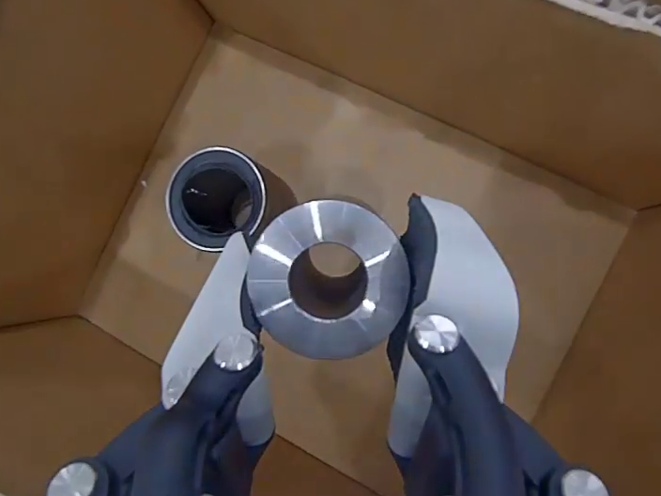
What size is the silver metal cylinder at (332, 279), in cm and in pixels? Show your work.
Actual size ≈ 3.6 cm
Edge pixels: (246, 279), (409, 279)
Size in the image = 409 - 246 = 163 px
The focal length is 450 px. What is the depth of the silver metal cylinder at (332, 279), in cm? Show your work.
Depth = focal length * actual size / size in the image = 450 * 3.6 / 163 = 9.9 cm
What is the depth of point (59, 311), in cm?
27.6
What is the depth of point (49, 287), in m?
0.259
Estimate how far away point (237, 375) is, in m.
0.085
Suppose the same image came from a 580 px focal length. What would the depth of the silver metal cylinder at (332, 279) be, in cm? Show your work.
Depth = focal length * actual size / size in the image = 580 * 3.6 / 163 = 12.8 cm
